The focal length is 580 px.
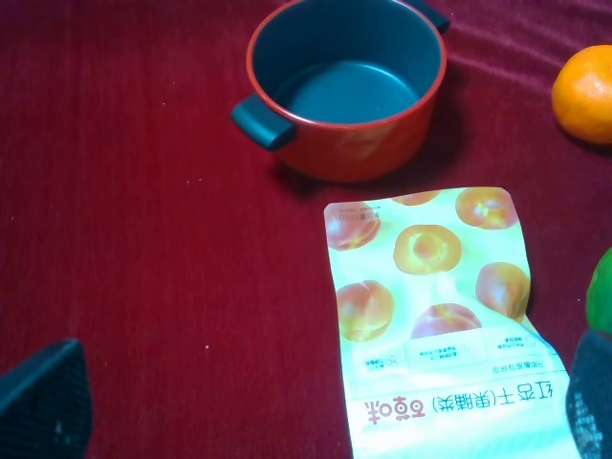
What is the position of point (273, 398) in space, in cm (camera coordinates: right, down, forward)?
(-2.0, 10.6, 36.3)

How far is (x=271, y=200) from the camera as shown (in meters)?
0.443

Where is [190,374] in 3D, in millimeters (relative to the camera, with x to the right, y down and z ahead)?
(-73, 94, 373)

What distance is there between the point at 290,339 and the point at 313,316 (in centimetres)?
2.2

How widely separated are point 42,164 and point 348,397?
0.304 metres

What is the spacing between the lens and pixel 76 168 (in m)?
0.467

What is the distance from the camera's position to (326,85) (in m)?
0.502

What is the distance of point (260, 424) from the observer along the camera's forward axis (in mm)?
355

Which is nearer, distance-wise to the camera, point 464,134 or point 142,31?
point 464,134

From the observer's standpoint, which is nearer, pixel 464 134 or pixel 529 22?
pixel 464 134

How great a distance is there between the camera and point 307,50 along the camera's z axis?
495 millimetres

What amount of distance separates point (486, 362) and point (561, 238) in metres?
0.124

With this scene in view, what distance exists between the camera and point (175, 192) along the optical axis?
450mm

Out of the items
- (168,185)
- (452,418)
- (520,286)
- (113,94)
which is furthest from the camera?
(113,94)

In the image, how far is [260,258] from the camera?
0.416 meters

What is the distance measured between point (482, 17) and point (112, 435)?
0.467 meters

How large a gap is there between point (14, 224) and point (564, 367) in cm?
39.3

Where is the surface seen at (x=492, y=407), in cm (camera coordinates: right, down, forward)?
(10.8, 10.4, 33.9)

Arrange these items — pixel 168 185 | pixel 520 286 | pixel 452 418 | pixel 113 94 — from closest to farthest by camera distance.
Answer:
pixel 452 418, pixel 520 286, pixel 168 185, pixel 113 94

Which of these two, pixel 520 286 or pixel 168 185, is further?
pixel 168 185

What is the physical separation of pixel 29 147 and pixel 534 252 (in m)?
0.401

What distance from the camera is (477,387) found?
0.345 m

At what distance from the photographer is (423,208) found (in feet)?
1.352
